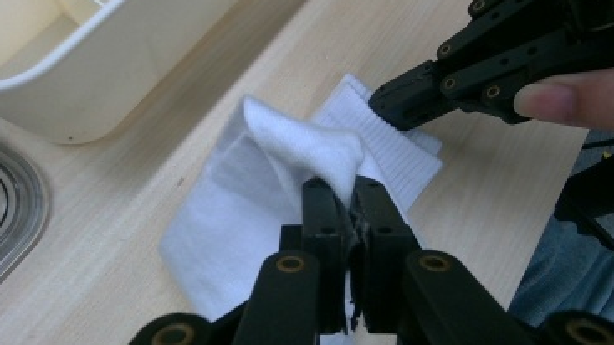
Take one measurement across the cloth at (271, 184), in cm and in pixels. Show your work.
Real span ~ 13.1 cm
Edges: (159, 249), (383, 121)
Apparent span = sqrt((383 - 159)**2 + (249 - 121)**2) = 258 px
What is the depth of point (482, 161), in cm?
22.6
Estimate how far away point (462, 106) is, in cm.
16.3
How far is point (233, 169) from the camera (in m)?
0.17
